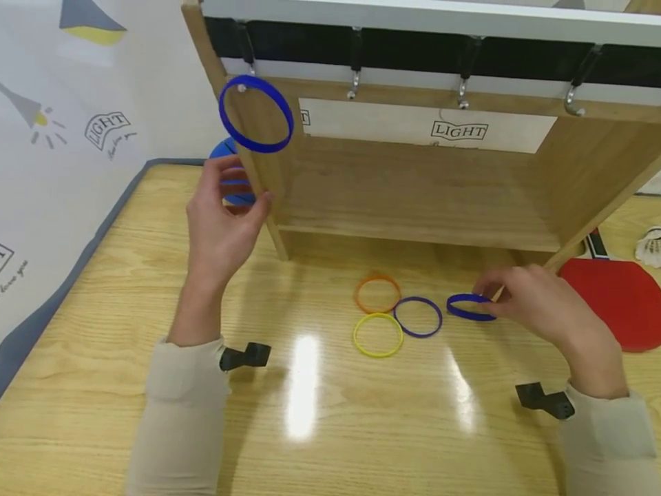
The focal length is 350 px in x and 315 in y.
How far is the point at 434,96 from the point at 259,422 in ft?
1.407

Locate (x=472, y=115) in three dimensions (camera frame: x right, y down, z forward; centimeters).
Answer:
(22.6, -23.3, 52.8)

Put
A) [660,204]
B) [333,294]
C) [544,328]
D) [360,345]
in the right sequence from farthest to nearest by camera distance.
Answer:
1. [660,204]
2. [333,294]
3. [360,345]
4. [544,328]

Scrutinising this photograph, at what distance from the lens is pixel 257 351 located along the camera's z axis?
0.391 meters

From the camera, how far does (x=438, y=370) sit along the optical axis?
0.436 metres

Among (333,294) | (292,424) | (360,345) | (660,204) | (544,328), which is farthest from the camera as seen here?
(660,204)

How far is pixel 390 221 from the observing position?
0.450m

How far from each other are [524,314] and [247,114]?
0.352 metres

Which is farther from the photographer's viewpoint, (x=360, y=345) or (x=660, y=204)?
(x=660, y=204)

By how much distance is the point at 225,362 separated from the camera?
0.354m

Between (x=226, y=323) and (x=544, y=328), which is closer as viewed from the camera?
(x=544, y=328)

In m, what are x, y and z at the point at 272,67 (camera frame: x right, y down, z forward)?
(-0.043, -0.151, 0.268)

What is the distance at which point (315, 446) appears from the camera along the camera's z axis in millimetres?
402

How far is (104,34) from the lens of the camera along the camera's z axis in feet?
1.484

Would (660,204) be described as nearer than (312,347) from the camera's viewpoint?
No

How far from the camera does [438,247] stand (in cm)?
54.5

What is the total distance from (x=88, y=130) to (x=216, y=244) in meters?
0.382

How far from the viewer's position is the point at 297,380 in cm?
44.4

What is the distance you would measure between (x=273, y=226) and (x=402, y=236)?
17.1cm

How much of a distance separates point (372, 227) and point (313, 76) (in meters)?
0.223

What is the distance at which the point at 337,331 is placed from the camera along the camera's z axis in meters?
0.478

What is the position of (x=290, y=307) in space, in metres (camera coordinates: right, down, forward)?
(-0.056, 0.095, 0.504)

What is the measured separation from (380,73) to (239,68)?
10.9cm
